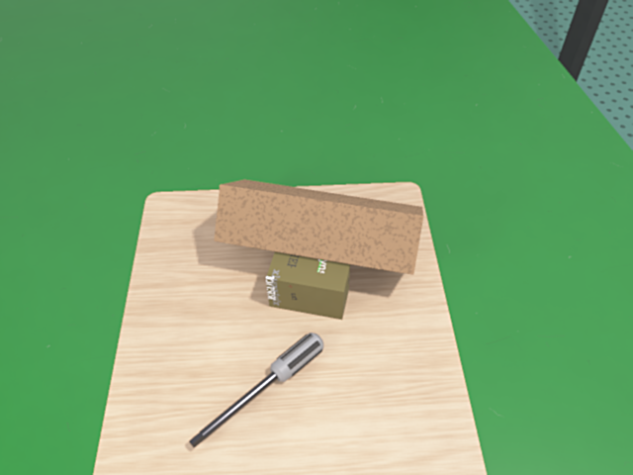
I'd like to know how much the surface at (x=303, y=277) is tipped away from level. ~0°
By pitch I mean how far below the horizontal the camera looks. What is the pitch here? ~50°
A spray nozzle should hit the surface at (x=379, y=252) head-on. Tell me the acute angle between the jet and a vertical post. ~50°
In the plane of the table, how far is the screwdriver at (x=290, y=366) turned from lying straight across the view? ~43°
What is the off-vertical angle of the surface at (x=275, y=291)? ~0°
